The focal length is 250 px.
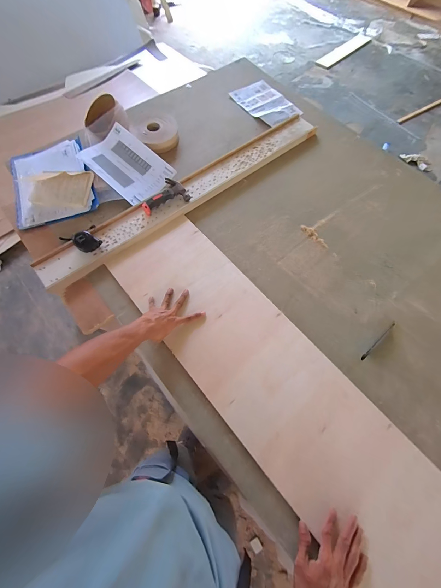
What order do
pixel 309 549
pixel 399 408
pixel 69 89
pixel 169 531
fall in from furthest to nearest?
pixel 69 89
pixel 399 408
pixel 309 549
pixel 169 531

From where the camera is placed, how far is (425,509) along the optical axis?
21.18 inches

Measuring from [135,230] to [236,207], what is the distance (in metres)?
0.354

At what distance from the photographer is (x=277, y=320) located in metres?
0.690

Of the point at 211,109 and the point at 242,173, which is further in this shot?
the point at 211,109

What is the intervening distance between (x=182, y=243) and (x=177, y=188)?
20.4 cm

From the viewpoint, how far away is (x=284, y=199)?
886 millimetres

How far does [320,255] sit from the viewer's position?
80.9cm

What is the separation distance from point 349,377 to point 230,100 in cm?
117.7

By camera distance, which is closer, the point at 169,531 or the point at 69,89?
the point at 169,531

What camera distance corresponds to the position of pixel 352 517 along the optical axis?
0.512 m

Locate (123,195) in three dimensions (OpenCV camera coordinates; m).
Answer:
(-0.326, -0.331, 0.841)

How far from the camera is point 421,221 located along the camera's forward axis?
0.843 m

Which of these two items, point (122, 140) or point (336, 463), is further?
point (122, 140)

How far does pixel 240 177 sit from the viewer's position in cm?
92.6

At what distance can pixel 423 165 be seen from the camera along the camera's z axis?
2.028 meters

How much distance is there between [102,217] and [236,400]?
70.9cm

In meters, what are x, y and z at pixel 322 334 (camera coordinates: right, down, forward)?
(0.288, 0.113, 0.706)

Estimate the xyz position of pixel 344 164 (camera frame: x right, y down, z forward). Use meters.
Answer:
(0.470, -0.490, 0.948)

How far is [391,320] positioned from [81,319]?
0.884 metres

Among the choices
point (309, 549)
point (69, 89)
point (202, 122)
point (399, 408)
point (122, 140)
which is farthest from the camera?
point (69, 89)

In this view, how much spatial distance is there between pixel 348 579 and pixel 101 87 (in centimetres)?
310.0

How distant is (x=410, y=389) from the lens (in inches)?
25.44
